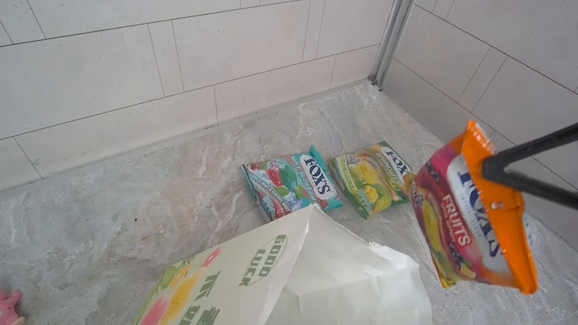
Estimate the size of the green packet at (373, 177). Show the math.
Physical size ≈ 11.7 cm
Opposite edges: (362, 149), (386, 208)
Size in pixels = √((386 − 362)² + (208 − 149)²) = 64 px
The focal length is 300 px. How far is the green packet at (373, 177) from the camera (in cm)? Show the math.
Distance from the camera = focal length × physical size ÷ size in pixels = 300 × 11.7 ÷ 64 = 54.8 cm
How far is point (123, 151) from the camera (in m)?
0.583
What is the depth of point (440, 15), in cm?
64.9
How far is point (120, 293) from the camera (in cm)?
40.5
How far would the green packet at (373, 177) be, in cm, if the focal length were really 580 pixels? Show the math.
Distance from the camera = focal length × physical size ÷ size in pixels = 580 × 11.7 ÷ 64 = 106.0 cm
